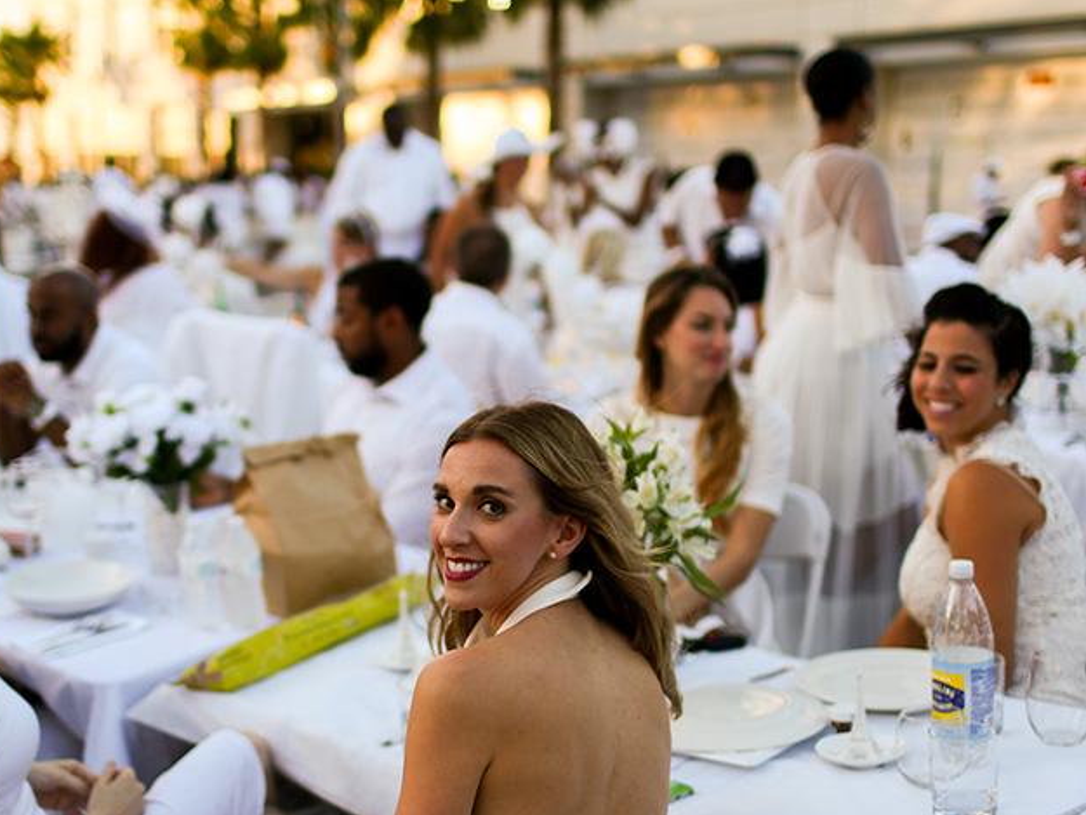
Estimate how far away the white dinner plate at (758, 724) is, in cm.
265.0
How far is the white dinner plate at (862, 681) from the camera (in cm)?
281.8
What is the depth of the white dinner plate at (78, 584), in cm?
361.5
